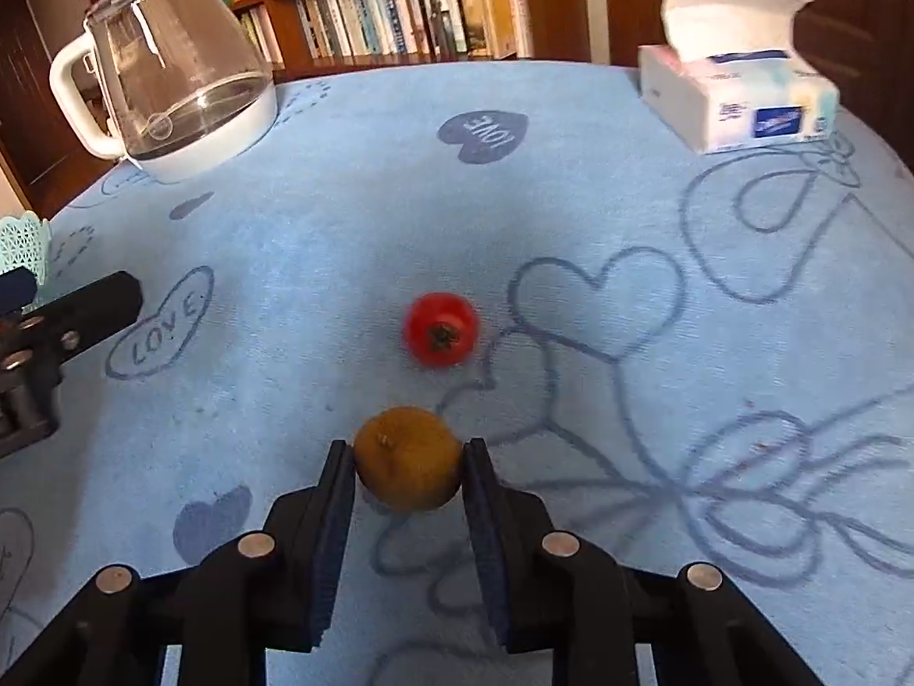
<question>depth from camera for the red fruit at 440,325
Answer in cm. A rough figure will do.</question>
<answer>17</answer>
<question>check: width of the brownish-yellow round fruit at 405,448 < 5.7 cm?</question>
<answer>yes</answer>
<question>What depth would a depth sensor at the camera report for the tissue pack, in cm? A rough figure will do.</question>
<answer>21</answer>
<question>Can you estimate how wide the red fruit at 440,325 actually is, in cm? A rough figure will do.</question>
<answer>3</answer>
<question>How far away does the brownish-yellow round fruit at 405,448 sit from the point where this was shot, in cm? A rough figure will do.</question>
<answer>11</answer>
